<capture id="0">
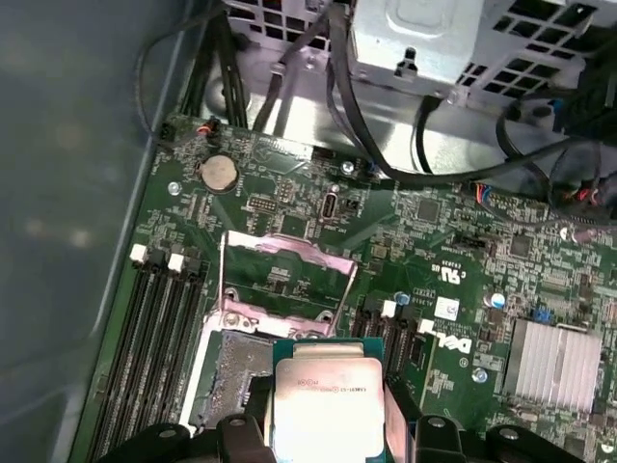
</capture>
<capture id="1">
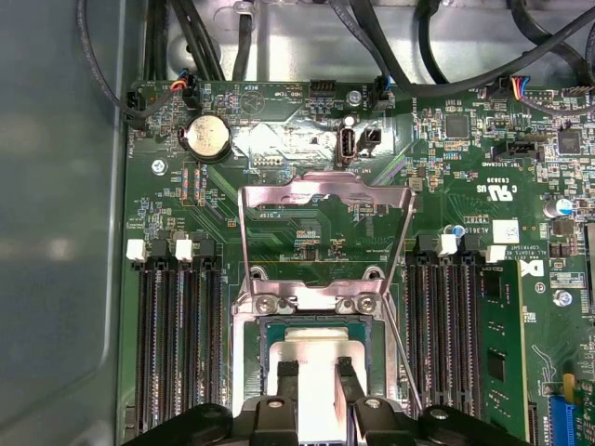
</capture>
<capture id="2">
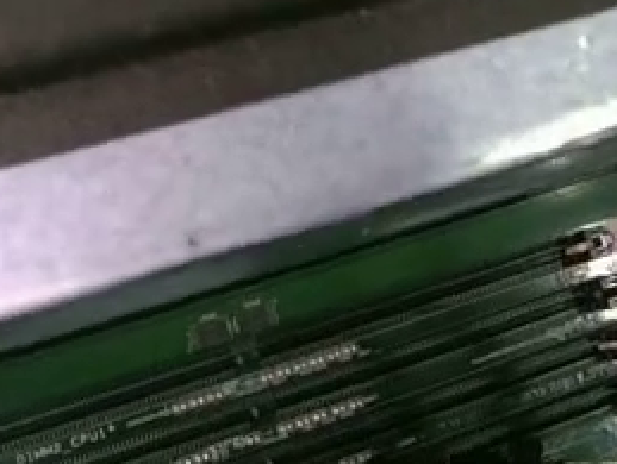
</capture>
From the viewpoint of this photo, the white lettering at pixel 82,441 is 19 centimetres away.
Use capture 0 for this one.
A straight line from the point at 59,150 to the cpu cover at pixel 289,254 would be 12 centimetres long.
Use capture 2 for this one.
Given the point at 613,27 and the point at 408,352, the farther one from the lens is the point at 408,352.
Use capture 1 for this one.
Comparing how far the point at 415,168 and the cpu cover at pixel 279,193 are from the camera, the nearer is the cpu cover at pixel 279,193.
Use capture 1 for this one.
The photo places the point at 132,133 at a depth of 18 centimetres.
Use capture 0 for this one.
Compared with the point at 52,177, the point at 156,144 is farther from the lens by 8 centimetres.
